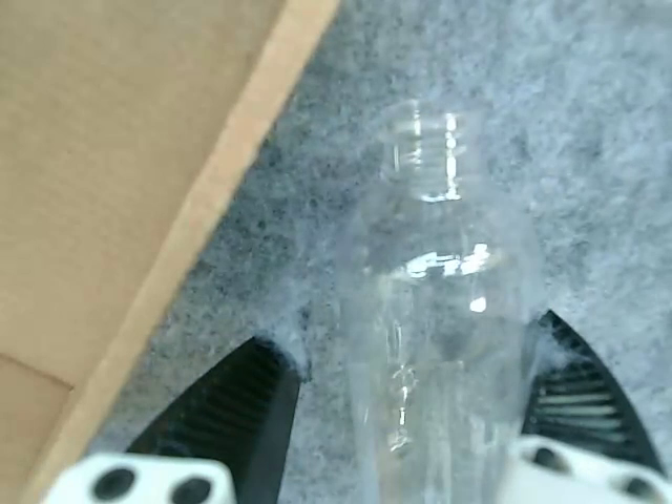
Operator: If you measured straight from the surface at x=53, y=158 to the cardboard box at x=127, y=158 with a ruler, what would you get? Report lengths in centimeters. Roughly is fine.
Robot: 2
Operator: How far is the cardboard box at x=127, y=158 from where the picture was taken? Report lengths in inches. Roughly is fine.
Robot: 4
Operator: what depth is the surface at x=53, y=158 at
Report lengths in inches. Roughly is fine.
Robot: 4
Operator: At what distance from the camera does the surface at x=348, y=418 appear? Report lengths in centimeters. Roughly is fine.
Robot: 15
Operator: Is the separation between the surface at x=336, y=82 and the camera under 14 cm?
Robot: Yes
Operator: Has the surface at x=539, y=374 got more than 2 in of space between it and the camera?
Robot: Yes
